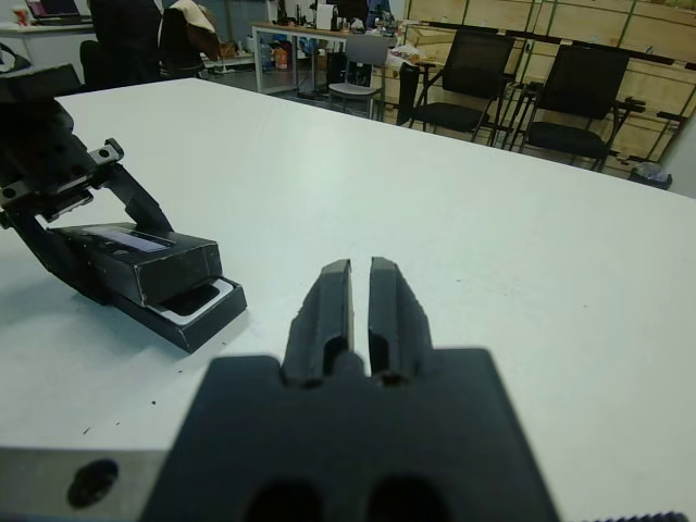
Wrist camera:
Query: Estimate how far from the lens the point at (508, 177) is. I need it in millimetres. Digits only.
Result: 424
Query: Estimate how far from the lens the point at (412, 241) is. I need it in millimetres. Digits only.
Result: 293
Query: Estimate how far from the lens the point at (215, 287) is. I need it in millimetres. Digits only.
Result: 204
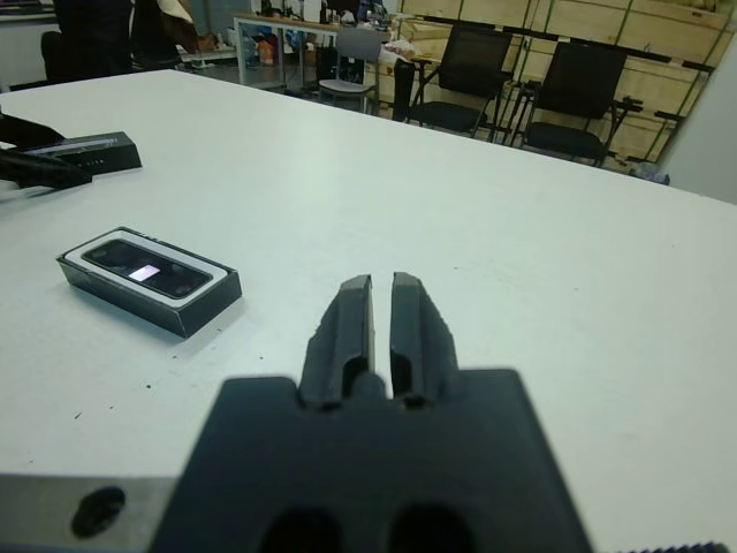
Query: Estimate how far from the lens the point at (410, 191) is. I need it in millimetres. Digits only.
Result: 403
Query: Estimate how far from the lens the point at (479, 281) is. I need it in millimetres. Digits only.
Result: 279
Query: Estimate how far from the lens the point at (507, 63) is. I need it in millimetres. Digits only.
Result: 2423
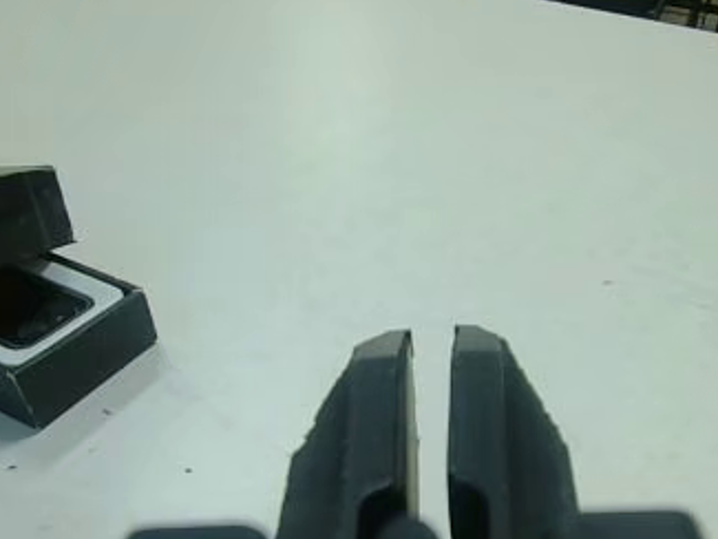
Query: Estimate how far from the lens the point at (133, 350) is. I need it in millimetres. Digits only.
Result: 220
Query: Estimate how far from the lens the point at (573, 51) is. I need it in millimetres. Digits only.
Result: 500
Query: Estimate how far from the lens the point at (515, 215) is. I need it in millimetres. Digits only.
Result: 303
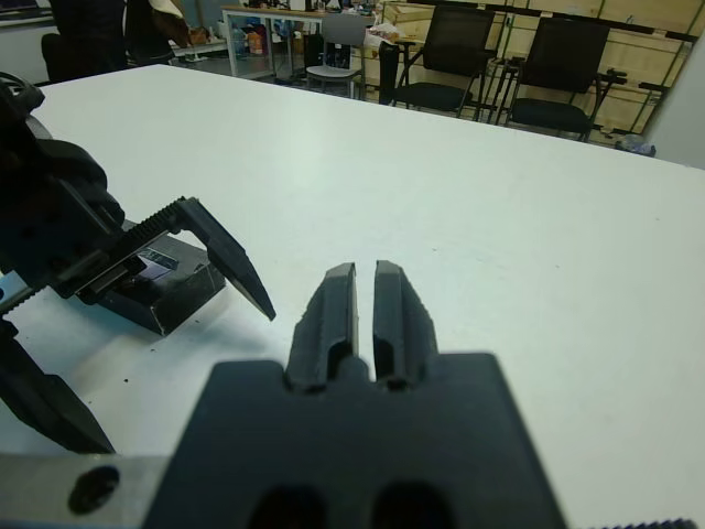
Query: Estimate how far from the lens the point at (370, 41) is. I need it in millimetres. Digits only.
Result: 2328
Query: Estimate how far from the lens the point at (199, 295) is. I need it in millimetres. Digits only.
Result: 213
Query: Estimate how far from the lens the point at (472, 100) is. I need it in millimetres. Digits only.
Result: 2344
